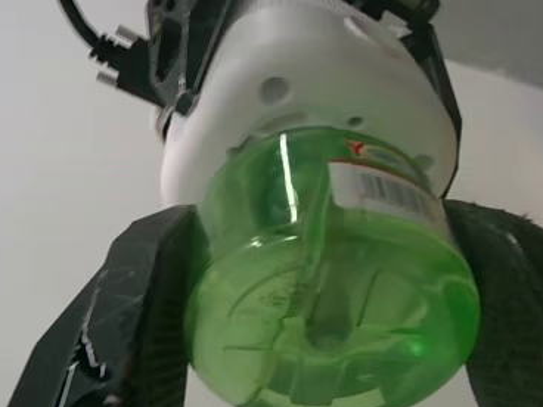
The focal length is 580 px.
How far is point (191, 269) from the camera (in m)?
0.082
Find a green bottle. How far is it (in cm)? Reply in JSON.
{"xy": [334, 308], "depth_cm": 7.7}
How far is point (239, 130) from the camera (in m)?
0.104
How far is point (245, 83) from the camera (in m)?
0.101
